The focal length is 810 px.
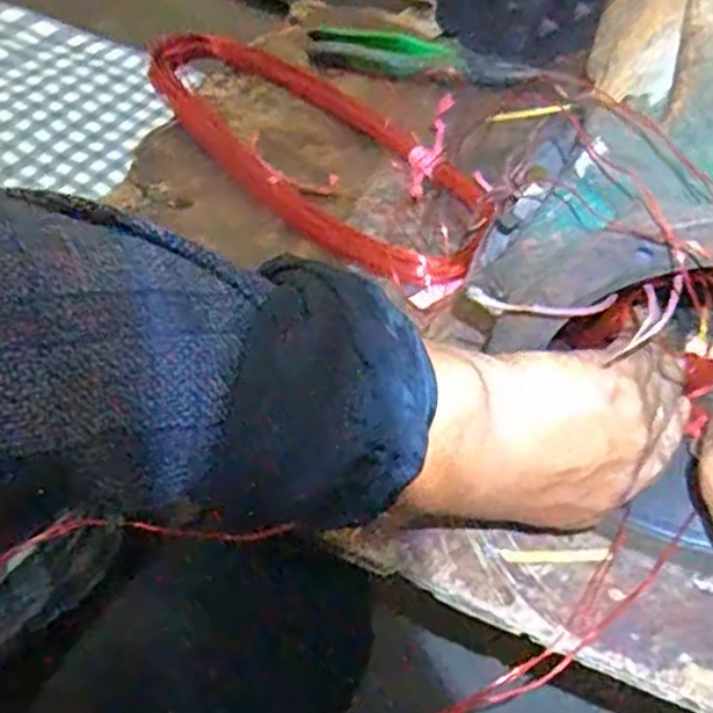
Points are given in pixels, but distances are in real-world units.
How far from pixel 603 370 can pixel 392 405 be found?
0.125 meters

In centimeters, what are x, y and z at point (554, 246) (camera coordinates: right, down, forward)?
(8.2, -4.6, 33.4)

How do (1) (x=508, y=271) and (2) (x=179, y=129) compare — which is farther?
(2) (x=179, y=129)

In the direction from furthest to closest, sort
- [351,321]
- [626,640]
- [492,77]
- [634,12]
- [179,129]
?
1. [492,77]
2. [179,129]
3. [634,12]
4. [626,640]
5. [351,321]

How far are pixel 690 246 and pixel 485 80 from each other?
47.0cm

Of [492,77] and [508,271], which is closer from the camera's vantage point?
[508,271]

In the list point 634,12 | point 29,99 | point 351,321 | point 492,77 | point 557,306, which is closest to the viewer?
point 351,321

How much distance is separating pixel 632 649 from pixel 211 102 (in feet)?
1.649

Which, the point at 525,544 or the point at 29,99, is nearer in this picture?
the point at 525,544

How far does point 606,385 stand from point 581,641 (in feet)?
0.440

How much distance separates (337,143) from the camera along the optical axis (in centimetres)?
62.4

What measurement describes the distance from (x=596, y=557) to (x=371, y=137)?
0.357m

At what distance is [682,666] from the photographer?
1.284ft

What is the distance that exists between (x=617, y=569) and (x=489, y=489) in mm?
139

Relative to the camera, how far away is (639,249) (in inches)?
11.79

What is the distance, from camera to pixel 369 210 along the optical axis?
59.0cm

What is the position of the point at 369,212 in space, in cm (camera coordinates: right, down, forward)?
(0.9, -10.5, 59.0)

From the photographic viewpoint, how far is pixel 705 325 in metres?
0.452

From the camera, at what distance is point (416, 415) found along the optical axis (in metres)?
0.276

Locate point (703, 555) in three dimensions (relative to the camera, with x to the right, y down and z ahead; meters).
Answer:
(0.174, 0.100, 0.411)

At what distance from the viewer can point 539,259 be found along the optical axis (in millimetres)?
339

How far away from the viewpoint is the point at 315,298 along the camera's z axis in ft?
0.888

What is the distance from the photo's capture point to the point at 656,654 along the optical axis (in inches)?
15.51
